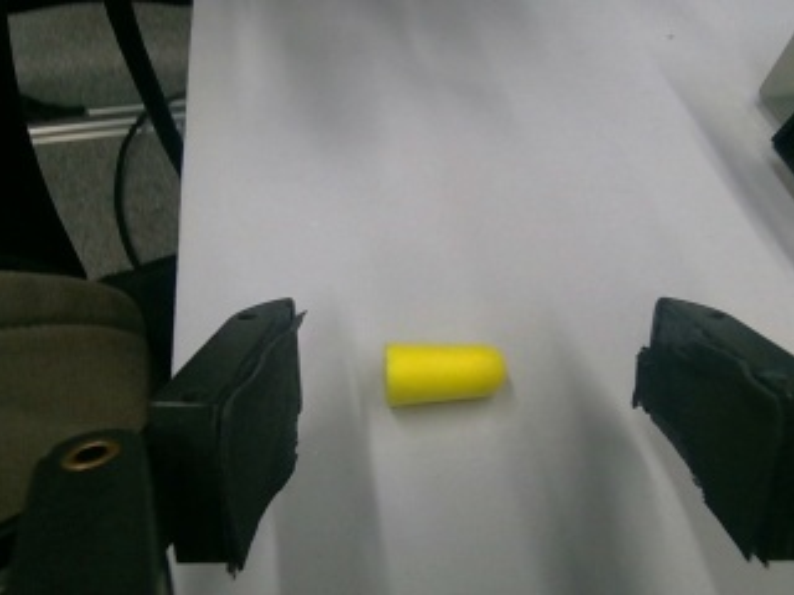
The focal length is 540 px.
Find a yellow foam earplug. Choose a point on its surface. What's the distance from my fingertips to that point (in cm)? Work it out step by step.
Where the fingertips would meet: at (468, 338), depth ≈ 11.2 cm
Yellow foam earplug: at (435, 373), depth ≈ 10.5 cm
Ahead = object depth − fingertip depth = 10.5 − 11.2 = -0.7 cm
Right of the fingertips ≈ -0.7 cm
Down from the fingertips ≈ 0.6 cm
Distance = √(ahead² + right² + down²) = √((-0.7)² + (-0.7)² + 0.6²) = 1.2 cm
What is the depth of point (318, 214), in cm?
13.8
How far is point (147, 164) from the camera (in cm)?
106.2
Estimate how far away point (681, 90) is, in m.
0.168
